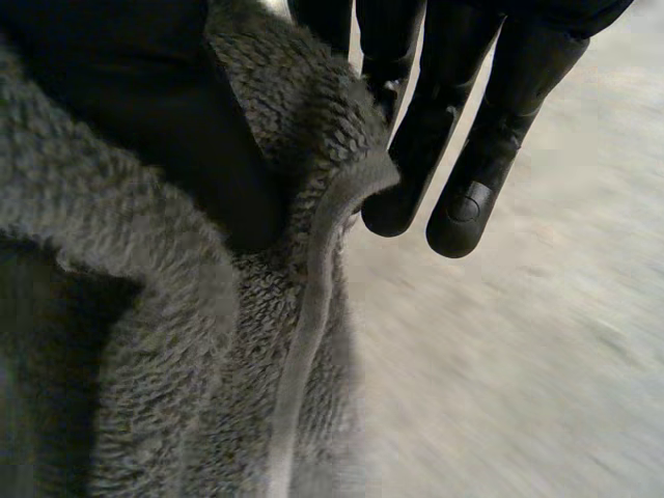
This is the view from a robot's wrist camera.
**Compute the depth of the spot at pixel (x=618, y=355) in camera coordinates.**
522 mm

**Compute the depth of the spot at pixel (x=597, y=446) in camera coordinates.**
495 mm

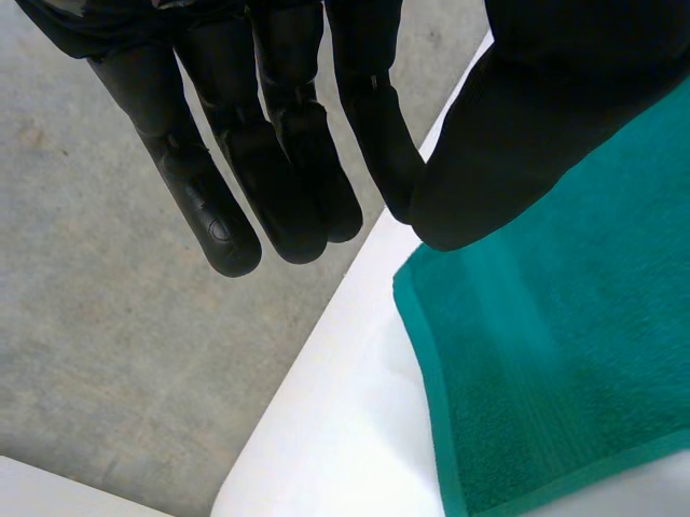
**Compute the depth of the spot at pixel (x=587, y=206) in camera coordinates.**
282 mm

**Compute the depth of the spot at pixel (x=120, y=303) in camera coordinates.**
512 mm

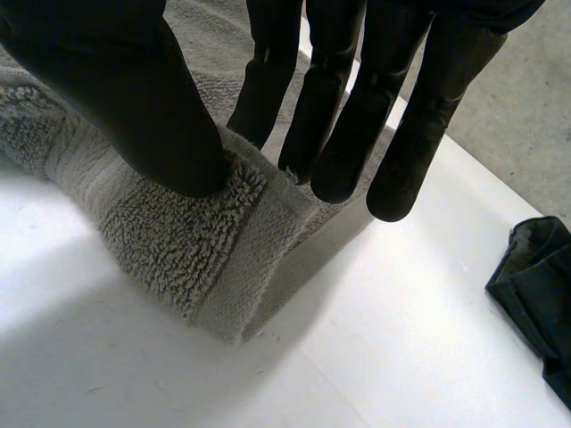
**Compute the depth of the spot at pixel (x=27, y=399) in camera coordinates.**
98 mm

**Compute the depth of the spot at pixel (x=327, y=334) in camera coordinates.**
166 mm

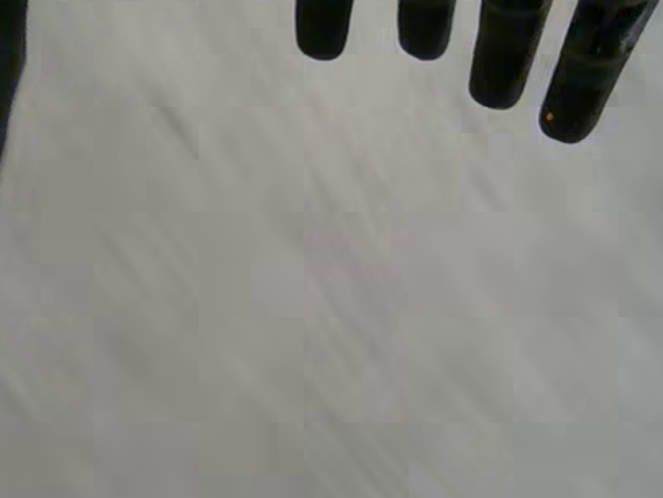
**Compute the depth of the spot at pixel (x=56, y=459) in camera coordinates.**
551 mm

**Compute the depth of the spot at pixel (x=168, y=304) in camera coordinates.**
599 mm

